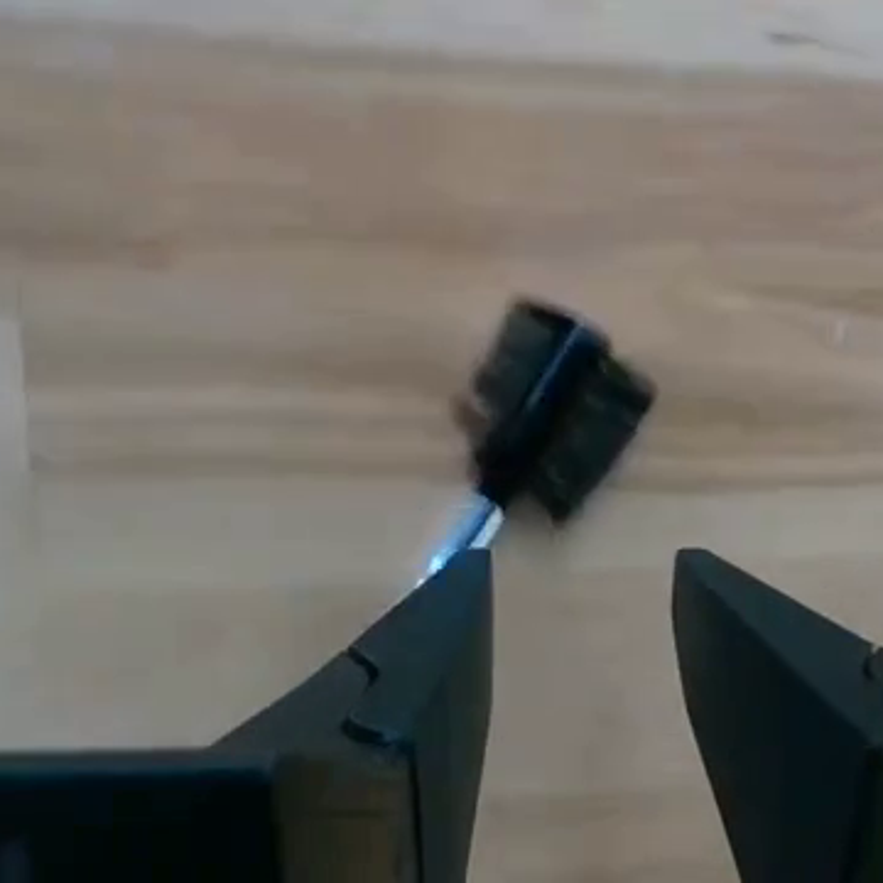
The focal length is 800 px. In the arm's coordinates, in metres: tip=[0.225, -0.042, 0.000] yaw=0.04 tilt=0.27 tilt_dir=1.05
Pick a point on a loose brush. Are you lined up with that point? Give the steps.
Loose brush: at (543, 420)
Where the gripper would land: (571, 545)
Error right in the picture ≈ -0.005 m
Error up in the picture ≈ 0.020 m
Picture right, in the arm's axes = (cos(yaw), sin(yaw)) = (cos(0.04), sin(0.04)) = (0.999, 0.040)
Picture up, in the arm's axes = (-sin(yaw), cos(yaw)) = (-0.040, 0.999)
Move = error right × picture right + error up × picture up = -0.005 × (0.999, 0.040) + 0.020 × (-0.040, 0.999) = (-0.006, 0.020) m
Goal = tip + move = (0.225, -0.042) + (-0.006, 0.020) = (0.219, -0.022) m
Distance to move = √((-0.006)² + 0.020²) = 0.021 m
Lined up (within 0.02 m)? 0.021 ≥ 0.02, so no
